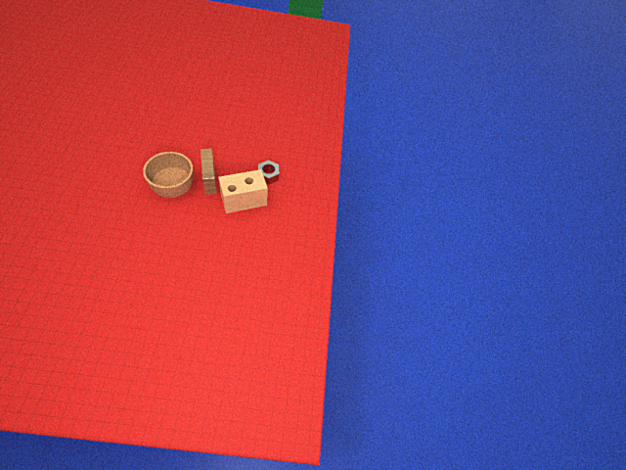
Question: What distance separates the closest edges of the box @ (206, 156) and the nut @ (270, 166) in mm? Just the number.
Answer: 80

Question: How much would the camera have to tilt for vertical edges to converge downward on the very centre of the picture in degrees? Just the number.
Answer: 32

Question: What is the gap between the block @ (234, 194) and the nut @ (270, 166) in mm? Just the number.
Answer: 12

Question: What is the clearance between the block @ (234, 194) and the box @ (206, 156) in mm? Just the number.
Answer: 7

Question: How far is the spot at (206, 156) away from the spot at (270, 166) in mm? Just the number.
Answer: 120

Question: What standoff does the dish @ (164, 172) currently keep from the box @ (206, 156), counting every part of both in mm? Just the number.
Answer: 16

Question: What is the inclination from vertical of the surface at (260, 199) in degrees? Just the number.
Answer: 0

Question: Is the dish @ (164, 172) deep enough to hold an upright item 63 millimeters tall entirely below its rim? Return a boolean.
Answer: False

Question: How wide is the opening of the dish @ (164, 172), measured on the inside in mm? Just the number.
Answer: 77

